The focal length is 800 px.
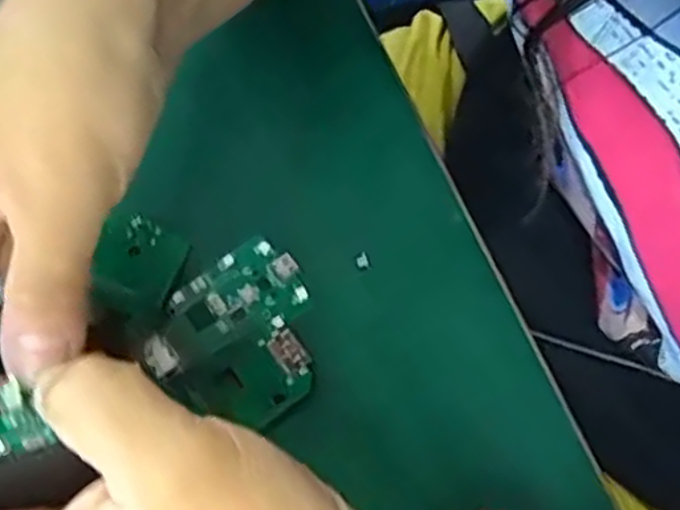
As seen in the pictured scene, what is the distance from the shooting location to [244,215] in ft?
0.908

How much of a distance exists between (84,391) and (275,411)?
10.2 cm

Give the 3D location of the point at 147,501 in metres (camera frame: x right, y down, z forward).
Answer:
(-0.038, 0.049, 0.151)

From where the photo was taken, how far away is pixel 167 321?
26.5cm

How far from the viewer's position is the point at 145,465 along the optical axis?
0.498 ft

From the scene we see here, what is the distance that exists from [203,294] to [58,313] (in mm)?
85

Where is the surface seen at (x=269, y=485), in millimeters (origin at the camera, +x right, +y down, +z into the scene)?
(-15, 48, 161)

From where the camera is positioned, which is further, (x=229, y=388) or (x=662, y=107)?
(x=229, y=388)

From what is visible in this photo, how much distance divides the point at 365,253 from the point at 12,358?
135 mm

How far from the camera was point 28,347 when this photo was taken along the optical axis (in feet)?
0.611

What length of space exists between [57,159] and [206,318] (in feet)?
0.337

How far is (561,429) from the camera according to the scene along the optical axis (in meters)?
0.270

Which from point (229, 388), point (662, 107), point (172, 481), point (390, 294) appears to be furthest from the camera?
point (390, 294)

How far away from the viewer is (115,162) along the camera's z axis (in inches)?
7.41

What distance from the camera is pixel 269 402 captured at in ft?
0.840

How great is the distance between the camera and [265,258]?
279mm

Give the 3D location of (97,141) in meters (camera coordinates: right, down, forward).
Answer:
(-0.057, -0.027, 0.184)

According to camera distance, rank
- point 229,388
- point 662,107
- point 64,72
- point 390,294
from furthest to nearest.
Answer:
point 390,294, point 229,388, point 662,107, point 64,72

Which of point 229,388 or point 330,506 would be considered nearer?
point 330,506

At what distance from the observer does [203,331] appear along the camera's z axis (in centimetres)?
26.4

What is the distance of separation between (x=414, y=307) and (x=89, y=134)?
13.9 cm

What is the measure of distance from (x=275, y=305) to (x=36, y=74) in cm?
12.0

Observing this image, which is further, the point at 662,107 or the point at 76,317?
the point at 662,107
